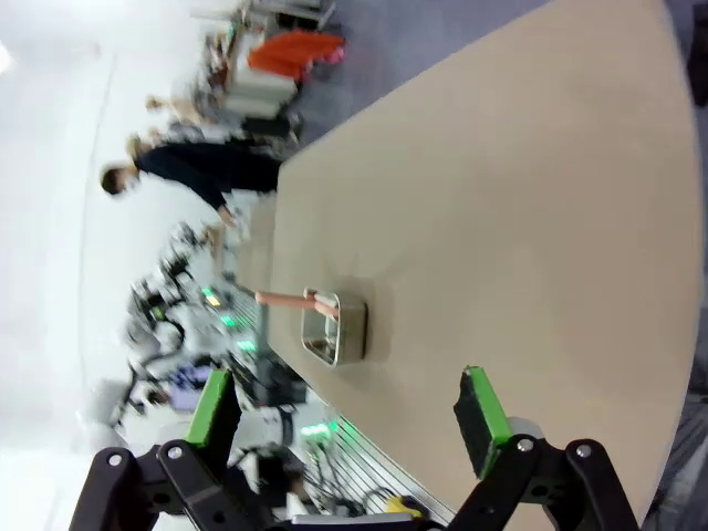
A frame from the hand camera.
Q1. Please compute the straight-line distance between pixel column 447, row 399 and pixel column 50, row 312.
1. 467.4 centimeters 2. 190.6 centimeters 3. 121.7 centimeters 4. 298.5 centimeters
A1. 1.

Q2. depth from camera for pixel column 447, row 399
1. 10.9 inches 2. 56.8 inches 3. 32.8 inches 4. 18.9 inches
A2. 4.

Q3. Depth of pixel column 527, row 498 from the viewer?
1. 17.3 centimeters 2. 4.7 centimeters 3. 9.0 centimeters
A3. 3.

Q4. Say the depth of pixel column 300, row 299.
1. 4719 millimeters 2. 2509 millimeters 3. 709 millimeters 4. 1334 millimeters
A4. 3.

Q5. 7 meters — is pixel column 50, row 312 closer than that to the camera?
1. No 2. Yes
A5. 2.

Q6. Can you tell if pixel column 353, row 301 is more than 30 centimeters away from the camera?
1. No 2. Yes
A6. 2.

